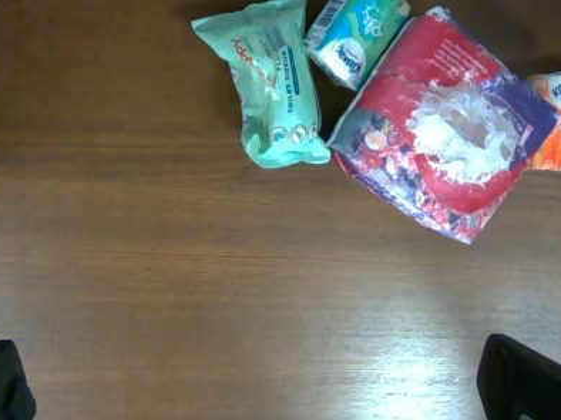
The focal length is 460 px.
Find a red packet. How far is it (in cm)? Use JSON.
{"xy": [439, 130], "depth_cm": 31.5}
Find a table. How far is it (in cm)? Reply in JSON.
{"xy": [396, 358], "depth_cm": 41.7}
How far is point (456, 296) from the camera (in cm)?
41.4
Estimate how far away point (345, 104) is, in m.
0.368
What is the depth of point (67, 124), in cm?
34.4
